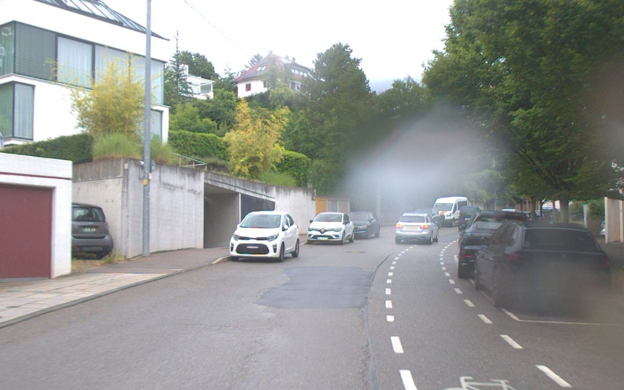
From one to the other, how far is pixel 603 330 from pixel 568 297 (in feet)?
3.44

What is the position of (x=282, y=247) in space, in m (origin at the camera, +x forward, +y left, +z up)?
(22.25, 0.91, -1.53)

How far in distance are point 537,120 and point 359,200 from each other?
169 ft

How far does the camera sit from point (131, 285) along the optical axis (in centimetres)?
1491

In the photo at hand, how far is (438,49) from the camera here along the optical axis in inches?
933

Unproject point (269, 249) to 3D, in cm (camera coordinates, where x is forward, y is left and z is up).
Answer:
(2203, 128, -155)

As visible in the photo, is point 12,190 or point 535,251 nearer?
point 535,251

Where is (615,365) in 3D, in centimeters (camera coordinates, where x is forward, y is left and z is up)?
(792, -331, -178)

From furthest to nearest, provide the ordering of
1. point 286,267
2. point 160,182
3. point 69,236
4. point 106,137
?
point 106,137
point 160,182
point 286,267
point 69,236

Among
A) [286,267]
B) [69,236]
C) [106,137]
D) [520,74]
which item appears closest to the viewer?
[520,74]

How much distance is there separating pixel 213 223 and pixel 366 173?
3747cm

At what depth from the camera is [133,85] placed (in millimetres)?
26792

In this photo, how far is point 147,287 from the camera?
48.7ft

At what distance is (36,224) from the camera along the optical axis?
1727cm

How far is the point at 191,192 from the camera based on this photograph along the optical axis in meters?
26.9

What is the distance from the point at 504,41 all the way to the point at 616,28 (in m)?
3.12

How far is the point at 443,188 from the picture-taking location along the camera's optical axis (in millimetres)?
71489

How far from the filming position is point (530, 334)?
32.5ft

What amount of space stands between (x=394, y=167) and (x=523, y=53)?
183ft

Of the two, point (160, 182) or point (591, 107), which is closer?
point (591, 107)

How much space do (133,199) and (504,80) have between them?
1106 centimetres

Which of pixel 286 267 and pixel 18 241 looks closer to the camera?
pixel 18 241

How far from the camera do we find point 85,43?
40470 millimetres
